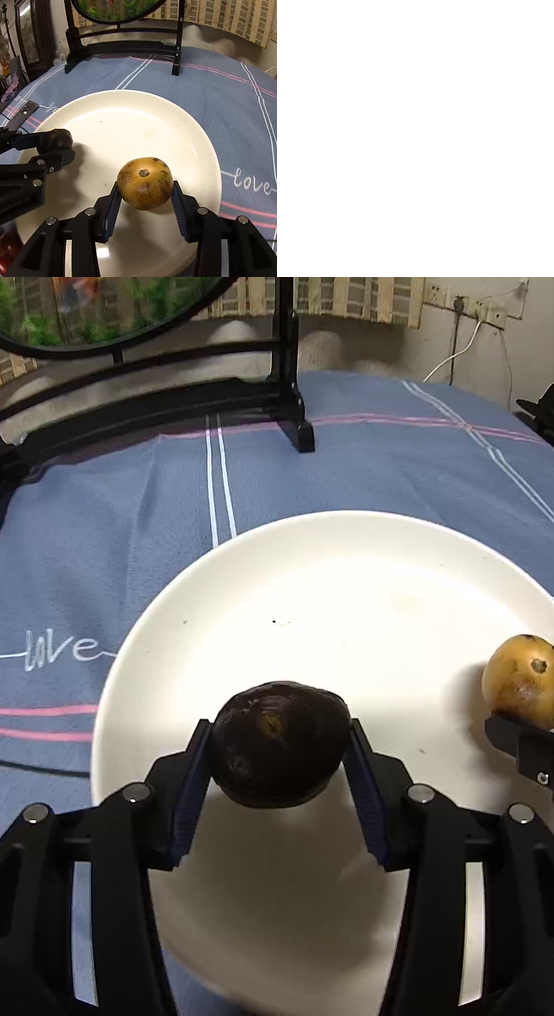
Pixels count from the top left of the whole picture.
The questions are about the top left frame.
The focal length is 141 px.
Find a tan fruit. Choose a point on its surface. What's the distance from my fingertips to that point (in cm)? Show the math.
Where the fingertips would meet: at (148, 188), depth ≈ 12.9 cm
Tan fruit: at (145, 183), depth ≈ 9.7 cm
Ahead = object depth - fingertip depth = 9.7 - 12.9 = -3.2 cm
Right of the fingertips ≈ -0.2 cm
Down from the fingertips ≈ -1.3 cm
Total distance = sqrt(ahead^2 + right^2 + down^2) = sqrt((-3.2)^2 + (-0.2)^2 + (-1.3)^2) = 3.5 cm
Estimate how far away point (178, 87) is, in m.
0.264
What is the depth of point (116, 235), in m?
0.120
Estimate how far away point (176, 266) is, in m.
0.083
